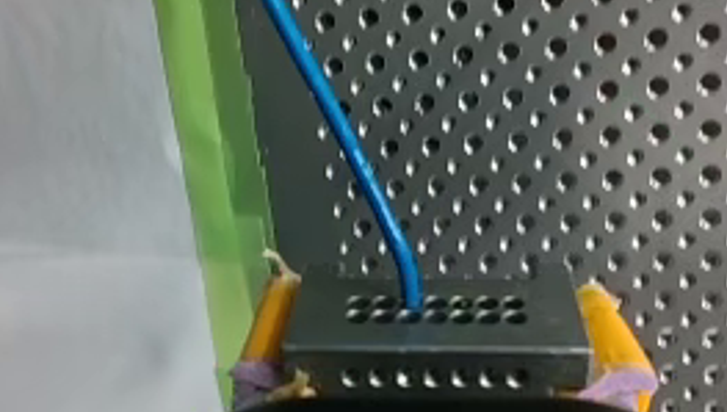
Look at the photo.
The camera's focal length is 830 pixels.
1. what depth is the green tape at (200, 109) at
405mm
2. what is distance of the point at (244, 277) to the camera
440mm
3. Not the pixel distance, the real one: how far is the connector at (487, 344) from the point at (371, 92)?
277mm
